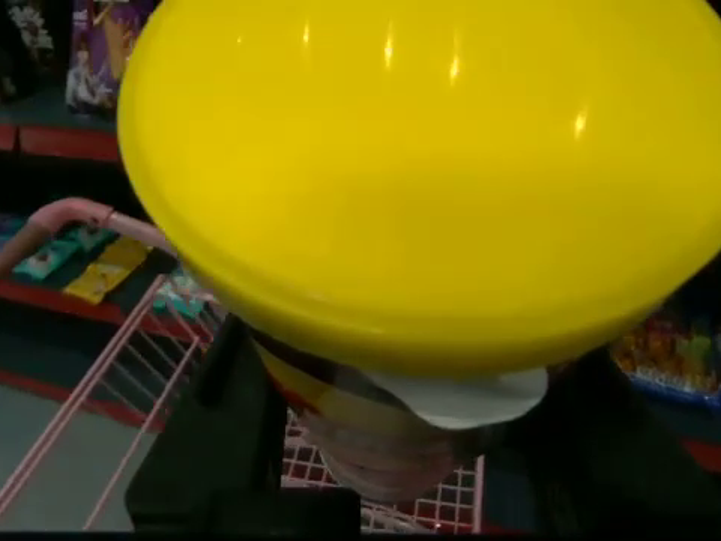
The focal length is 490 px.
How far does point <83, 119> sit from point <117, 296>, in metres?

0.401 m

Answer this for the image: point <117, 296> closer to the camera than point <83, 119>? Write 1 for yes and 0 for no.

0

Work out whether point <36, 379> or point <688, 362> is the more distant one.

Point <36, 379>

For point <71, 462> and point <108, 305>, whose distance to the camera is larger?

Point <71, 462>

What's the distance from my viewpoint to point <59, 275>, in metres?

1.085 m

